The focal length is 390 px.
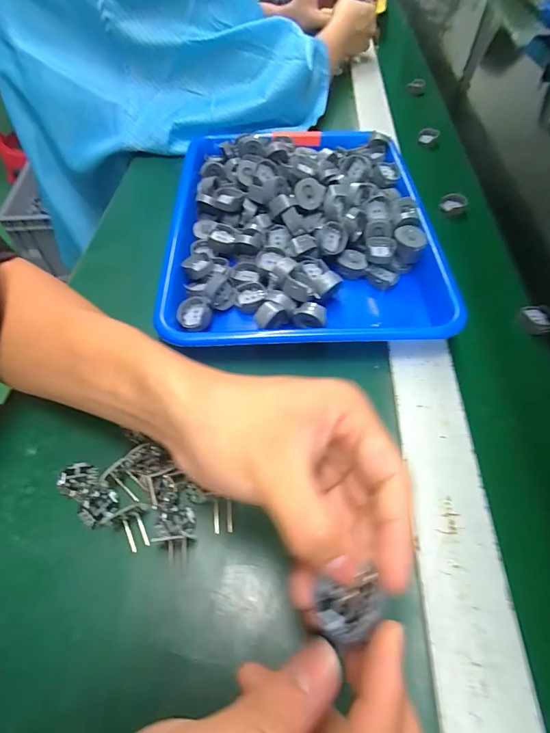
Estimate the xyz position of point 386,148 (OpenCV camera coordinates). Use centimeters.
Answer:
(12.9, -25.2, 44.8)

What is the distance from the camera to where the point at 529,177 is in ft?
4.906

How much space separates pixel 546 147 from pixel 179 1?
1.599m

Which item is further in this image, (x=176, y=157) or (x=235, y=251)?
(x=176, y=157)

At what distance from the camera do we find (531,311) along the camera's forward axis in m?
0.354

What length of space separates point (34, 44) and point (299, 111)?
33.1 cm

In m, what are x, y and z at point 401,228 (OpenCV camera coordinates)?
(0.114, -0.125, 0.353)

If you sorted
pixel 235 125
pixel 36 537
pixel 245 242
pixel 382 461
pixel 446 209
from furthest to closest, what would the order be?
pixel 235 125 → pixel 446 209 → pixel 245 242 → pixel 36 537 → pixel 382 461

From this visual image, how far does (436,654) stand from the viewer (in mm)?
204

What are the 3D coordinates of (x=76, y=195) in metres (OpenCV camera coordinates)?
(-0.309, -0.267, 0.608)

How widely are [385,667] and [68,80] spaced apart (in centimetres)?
64.8

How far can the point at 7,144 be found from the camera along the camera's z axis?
183.7 cm

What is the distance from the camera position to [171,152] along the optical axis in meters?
0.501

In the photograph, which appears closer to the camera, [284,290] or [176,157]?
[284,290]

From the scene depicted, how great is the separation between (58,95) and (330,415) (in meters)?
0.567

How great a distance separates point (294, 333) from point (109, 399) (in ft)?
0.466

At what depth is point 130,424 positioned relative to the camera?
0.733 ft

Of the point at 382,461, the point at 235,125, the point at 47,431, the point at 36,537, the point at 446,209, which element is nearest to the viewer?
the point at 382,461

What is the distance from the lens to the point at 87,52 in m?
0.473

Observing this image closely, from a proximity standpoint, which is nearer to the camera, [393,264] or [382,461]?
[382,461]

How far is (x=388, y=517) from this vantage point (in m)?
0.153

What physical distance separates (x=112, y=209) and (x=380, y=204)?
36.5cm

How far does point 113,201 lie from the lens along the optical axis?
1.712ft
